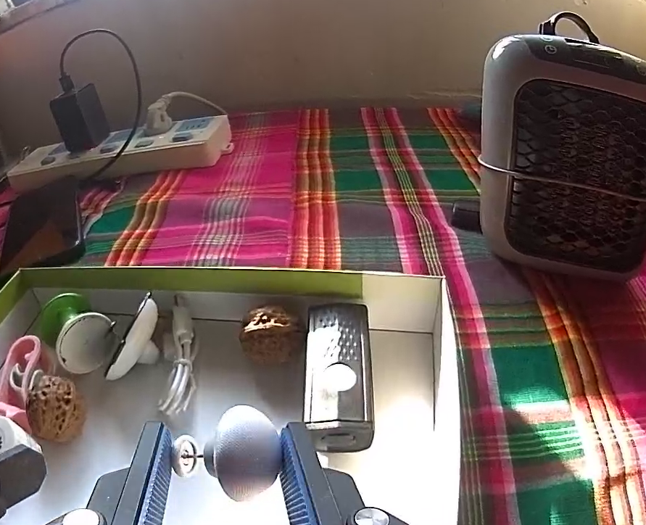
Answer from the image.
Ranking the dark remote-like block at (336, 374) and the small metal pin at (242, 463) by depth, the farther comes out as the dark remote-like block.
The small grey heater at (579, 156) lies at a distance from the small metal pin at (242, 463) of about 21.4 cm.
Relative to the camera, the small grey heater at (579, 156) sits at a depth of 20.1 cm.
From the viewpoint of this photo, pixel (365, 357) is 17.7 cm away.
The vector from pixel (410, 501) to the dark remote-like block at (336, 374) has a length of 5.8 cm.
